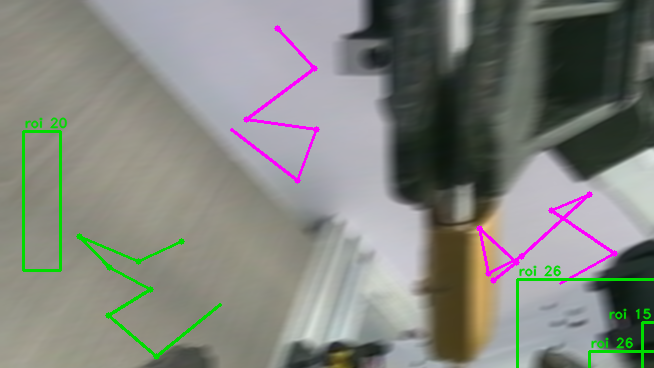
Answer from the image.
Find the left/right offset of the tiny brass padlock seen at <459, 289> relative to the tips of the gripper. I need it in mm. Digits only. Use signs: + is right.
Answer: 16
